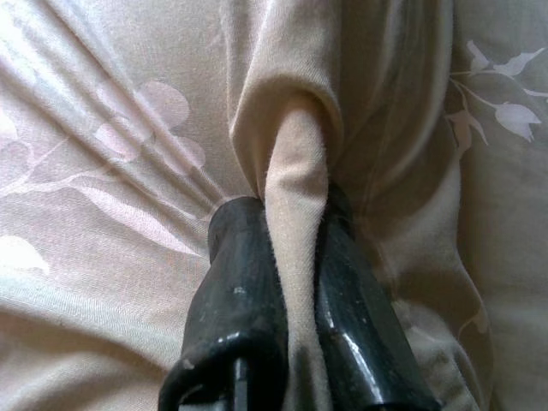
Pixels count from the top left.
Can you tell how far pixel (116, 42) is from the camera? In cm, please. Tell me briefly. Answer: Pixel (116, 42) lies at roughly 8.7 cm from the camera.
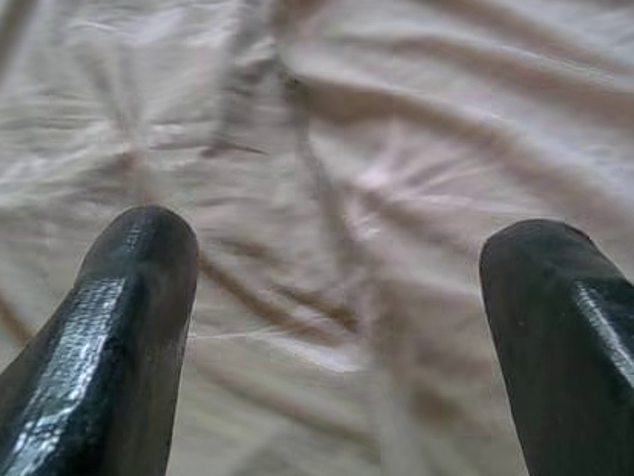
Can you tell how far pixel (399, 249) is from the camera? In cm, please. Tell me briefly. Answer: Pixel (399, 249) lies at roughly 30.5 cm from the camera.
